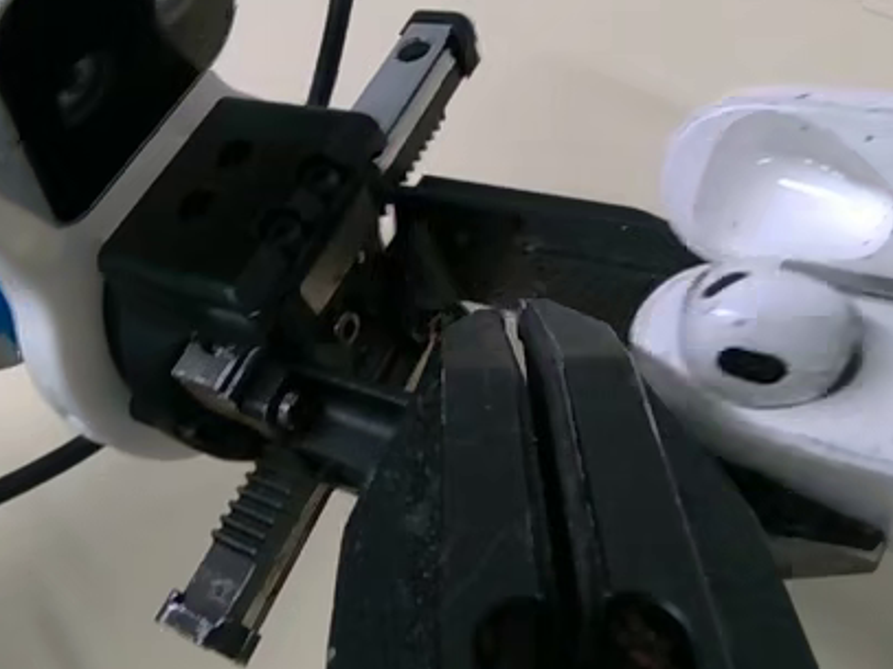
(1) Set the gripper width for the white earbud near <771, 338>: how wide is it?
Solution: Just about 1.7cm.
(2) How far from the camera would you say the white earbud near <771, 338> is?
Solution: 8.2cm from the camera.
